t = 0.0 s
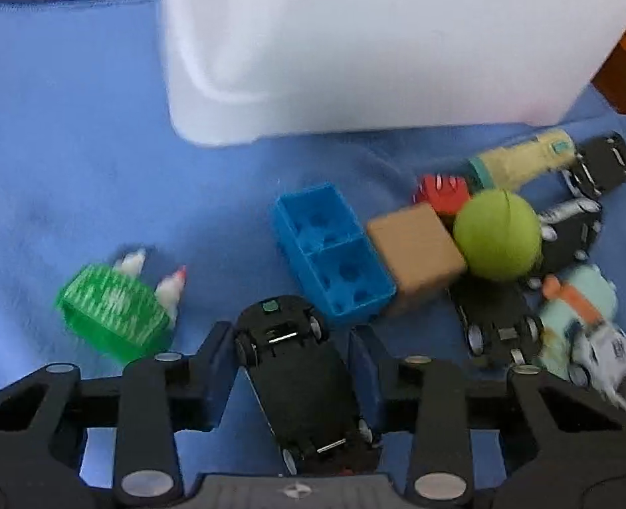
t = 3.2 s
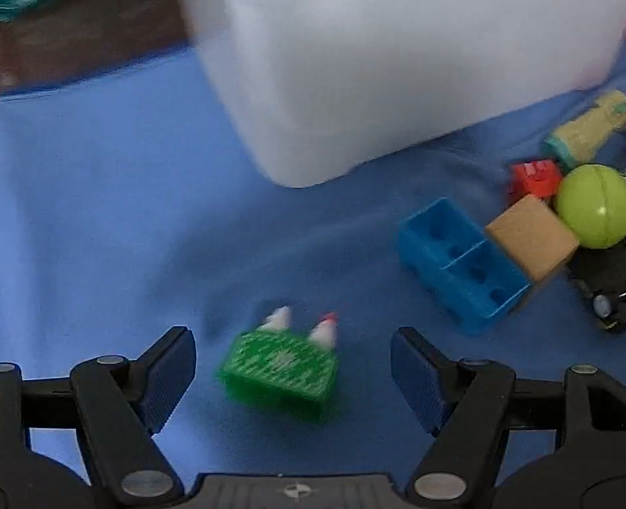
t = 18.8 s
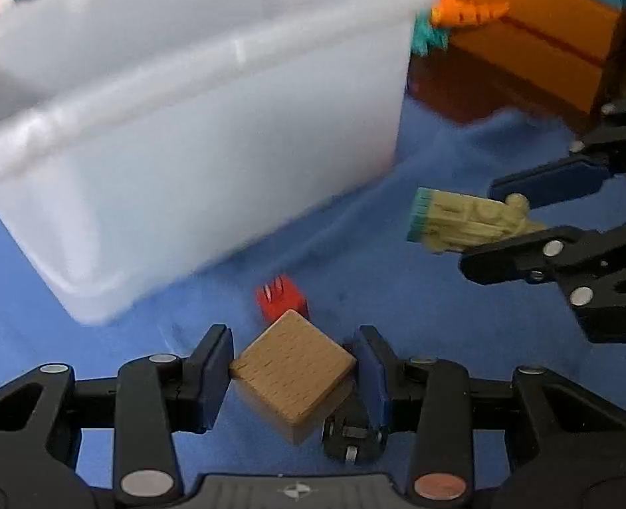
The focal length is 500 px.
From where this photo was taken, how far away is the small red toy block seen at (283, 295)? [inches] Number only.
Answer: 9.9
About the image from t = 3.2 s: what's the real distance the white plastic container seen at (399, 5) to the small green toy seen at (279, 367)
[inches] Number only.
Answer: 5.1
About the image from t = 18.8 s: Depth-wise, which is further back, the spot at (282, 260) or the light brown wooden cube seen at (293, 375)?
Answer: spot at (282, 260)
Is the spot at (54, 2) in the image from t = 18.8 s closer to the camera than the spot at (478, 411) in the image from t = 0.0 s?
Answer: No
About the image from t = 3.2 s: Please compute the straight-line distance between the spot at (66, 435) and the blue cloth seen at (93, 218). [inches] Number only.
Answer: 4.1
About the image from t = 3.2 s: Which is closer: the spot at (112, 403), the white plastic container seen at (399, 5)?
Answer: spot at (112, 403)
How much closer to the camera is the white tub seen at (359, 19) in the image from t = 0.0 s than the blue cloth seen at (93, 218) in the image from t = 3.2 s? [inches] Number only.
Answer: 1.8
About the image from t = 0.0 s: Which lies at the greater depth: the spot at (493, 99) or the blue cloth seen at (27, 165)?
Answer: spot at (493, 99)
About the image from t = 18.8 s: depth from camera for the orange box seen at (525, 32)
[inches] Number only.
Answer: 15.8
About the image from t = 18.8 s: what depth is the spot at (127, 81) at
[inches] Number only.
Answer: 6.7
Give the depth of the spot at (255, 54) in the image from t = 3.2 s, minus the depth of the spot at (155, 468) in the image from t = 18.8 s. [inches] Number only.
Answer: 3.8
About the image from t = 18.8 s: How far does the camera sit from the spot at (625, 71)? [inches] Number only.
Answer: 14.2
